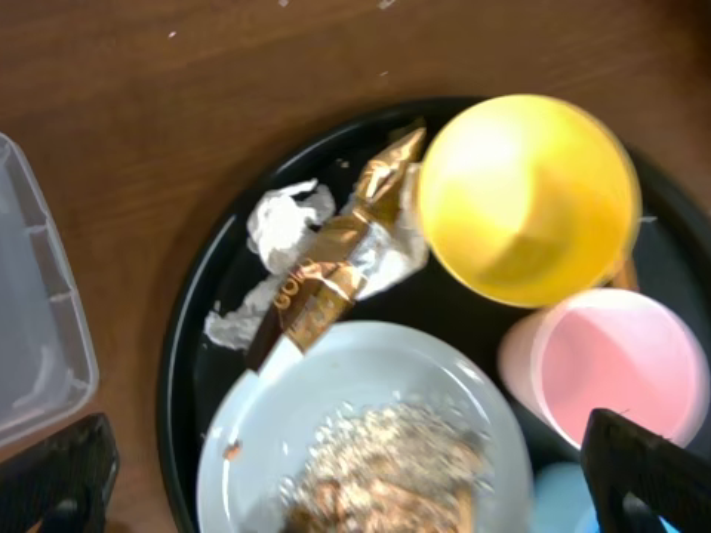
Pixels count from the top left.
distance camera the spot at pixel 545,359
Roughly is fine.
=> ~0.23 metres.
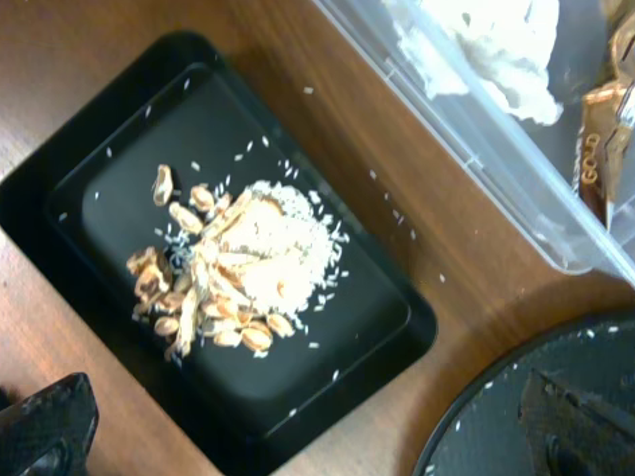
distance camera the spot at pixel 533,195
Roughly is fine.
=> ~0.32 metres.
